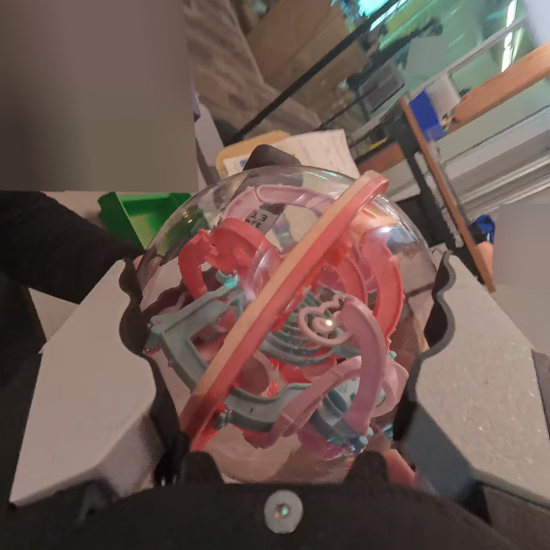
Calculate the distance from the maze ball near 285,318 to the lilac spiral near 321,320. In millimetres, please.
13 millimeters or so.
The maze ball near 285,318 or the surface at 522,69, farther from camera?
The surface at 522,69, by depth.
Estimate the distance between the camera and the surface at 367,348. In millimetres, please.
117 millimeters or so.
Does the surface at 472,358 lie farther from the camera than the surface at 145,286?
No.
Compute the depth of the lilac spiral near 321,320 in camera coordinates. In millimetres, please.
About 117 millimeters.
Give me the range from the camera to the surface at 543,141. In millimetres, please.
It's 3630 millimeters away.
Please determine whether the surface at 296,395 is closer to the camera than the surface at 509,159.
Yes.
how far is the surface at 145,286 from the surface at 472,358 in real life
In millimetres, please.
My estimate is 116 millimeters.
